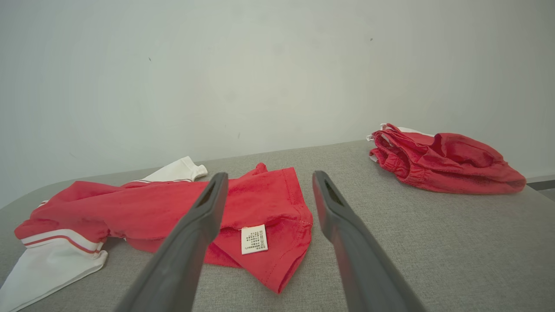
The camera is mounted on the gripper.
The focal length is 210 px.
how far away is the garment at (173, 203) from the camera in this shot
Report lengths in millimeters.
261

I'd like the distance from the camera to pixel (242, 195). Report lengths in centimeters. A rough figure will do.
27

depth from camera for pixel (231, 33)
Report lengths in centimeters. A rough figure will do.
53

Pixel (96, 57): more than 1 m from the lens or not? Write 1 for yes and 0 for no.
0

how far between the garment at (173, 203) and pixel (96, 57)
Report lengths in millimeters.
572

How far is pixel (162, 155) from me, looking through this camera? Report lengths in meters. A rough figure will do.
0.68

